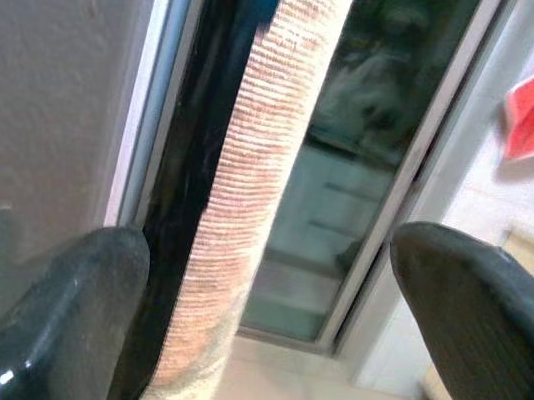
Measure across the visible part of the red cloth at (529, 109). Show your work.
Actual span ≈ 19.4 cm
Edges: (529, 78), (529, 155)
Apparent span = 155 - 78 = 77 px
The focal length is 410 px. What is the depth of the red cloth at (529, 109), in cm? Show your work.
Distance = focal length * actual span / apparent span = 410 * 19.4 / 77 = 103.3 cm
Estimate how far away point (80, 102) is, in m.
0.09
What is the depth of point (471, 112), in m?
1.15
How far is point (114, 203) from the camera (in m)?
0.10
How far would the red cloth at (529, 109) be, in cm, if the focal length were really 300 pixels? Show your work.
Distance = focal length * actual span / apparent span = 300 * 19.4 / 77 = 75.6 cm
